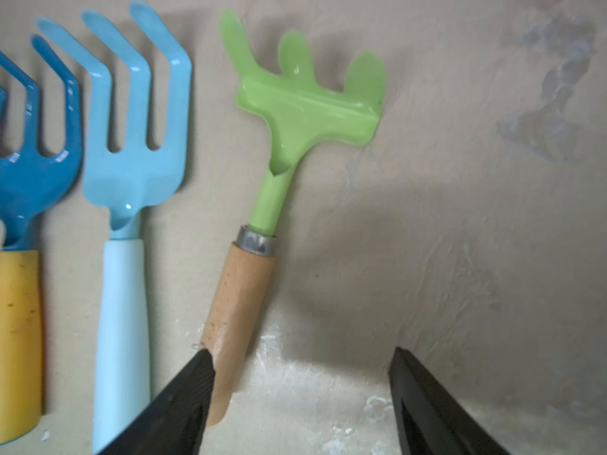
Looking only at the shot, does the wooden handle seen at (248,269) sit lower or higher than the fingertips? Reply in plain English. In the shot, the wooden handle seen at (248,269) appears higher than the fingertips.
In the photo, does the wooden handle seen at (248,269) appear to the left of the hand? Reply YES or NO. YES
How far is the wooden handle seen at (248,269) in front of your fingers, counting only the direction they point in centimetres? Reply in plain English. The approach-axis offset between the TCP and the wooden handle seen at (248,269) is 3.7 centimetres.
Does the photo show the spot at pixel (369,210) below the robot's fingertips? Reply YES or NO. NO.
